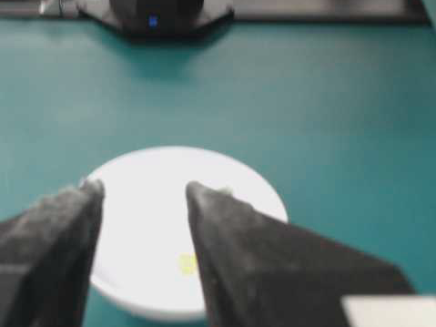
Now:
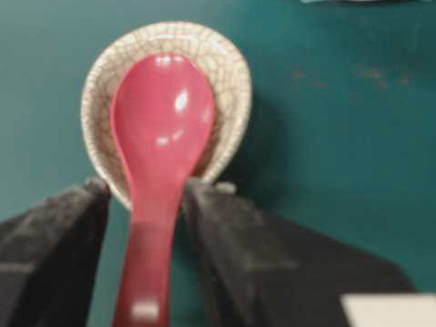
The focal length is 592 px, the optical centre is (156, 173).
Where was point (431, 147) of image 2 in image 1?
out of view
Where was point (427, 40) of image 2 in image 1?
out of view
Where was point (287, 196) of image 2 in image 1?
out of view
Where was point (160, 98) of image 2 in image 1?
out of view
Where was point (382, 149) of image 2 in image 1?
out of view
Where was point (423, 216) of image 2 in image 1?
out of view
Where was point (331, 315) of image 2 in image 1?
on the gripper
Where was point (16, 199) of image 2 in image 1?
out of view
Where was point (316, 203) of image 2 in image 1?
out of view
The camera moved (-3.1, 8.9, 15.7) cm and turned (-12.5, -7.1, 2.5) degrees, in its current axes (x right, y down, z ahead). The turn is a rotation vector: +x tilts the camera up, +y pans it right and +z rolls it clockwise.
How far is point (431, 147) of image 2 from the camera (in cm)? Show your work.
Match in image 1: out of view, so can't triangulate
Depth ~ 22.5 cm
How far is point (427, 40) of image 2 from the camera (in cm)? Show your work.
Match in image 1: out of view, so can't triangulate
Depth ~ 25.9 cm
